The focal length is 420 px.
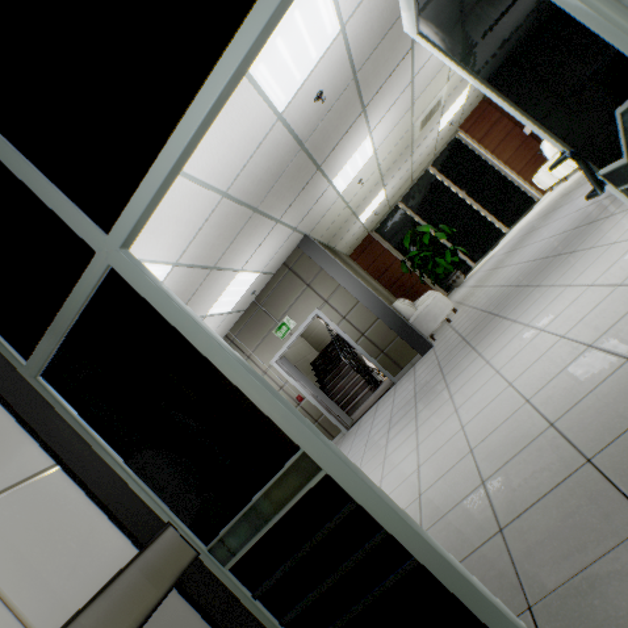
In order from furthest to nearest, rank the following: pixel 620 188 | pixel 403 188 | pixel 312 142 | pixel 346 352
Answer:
pixel 403 188 > pixel 346 352 > pixel 312 142 > pixel 620 188

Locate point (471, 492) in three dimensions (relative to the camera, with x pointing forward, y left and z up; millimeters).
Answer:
(2456, -917, -1052)

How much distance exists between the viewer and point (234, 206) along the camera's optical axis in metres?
5.18

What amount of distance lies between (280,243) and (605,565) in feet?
22.2

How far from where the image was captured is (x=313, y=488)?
4.96 feet

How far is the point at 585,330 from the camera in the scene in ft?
9.76

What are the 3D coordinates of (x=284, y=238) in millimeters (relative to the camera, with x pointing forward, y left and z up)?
(7584, 553, 1326)

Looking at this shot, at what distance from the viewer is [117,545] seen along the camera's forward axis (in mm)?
1443

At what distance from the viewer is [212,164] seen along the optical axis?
164 inches

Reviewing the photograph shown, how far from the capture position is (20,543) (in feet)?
4.03

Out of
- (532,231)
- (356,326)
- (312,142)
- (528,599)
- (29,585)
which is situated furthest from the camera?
(532,231)

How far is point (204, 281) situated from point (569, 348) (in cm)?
459

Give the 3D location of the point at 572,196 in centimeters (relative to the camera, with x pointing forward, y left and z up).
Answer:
(834, -481, 217)

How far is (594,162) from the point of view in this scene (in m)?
2.03

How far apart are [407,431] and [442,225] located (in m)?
9.71

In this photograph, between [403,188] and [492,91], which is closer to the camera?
[492,91]

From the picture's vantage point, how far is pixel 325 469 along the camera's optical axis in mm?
1468

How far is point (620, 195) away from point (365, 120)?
17.4 feet

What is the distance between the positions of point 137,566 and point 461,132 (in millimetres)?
14668

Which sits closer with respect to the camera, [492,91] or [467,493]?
[492,91]

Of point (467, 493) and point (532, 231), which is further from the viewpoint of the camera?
point (532, 231)

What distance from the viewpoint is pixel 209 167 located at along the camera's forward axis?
4172mm

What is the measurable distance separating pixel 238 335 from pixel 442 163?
9.14 m
